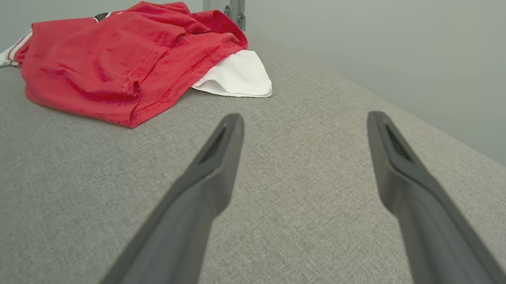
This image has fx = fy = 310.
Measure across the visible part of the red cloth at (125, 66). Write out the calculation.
Real span ≈ 27.3 cm
Edges: (26, 86), (247, 42)
Apparent span = sqrt((247 - 26)^2 + (86 - 42)^2) = 225 px
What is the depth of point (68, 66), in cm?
32.1
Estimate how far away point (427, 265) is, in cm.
6.2
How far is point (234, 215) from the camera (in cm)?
22.9
